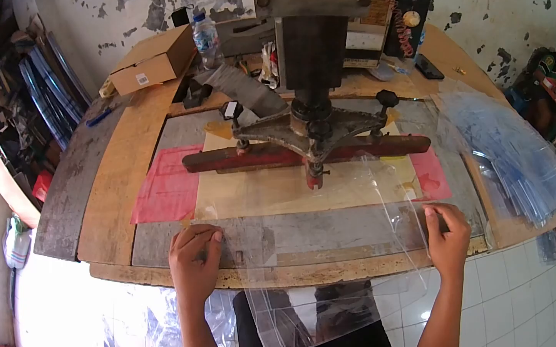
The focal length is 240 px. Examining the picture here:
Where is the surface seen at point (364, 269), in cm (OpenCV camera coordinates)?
(14.0, 15.7, 34.7)

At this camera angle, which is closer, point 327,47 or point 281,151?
point 327,47

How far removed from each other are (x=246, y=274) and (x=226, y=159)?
0.202m

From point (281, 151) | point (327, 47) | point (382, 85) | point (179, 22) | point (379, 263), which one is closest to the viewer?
point (327, 47)

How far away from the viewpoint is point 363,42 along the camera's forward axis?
18.46 inches

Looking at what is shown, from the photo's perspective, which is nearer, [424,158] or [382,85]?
[424,158]

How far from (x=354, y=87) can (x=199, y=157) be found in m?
0.444

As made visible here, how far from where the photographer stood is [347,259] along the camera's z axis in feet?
1.180

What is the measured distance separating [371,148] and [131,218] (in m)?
0.514

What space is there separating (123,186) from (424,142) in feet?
2.244

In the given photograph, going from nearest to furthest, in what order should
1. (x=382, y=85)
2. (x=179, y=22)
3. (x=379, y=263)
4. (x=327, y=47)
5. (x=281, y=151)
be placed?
(x=327, y=47) < (x=379, y=263) < (x=281, y=151) < (x=382, y=85) < (x=179, y=22)

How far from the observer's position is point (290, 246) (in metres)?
0.380

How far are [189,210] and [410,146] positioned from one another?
44.6cm

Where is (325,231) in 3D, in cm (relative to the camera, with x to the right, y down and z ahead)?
(8.0, 9.8, 38.7)

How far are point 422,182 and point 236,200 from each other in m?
0.373

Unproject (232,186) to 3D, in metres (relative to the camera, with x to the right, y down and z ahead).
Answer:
(-0.088, 0.024, 0.454)

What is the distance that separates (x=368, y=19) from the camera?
16.46 inches

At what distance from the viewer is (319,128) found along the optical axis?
29.2 centimetres

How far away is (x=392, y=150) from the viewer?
409 millimetres

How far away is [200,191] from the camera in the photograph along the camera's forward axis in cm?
45.7

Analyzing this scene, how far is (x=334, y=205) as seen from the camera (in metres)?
0.412

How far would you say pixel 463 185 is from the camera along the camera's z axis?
40.0 cm

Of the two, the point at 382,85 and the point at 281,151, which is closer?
the point at 281,151
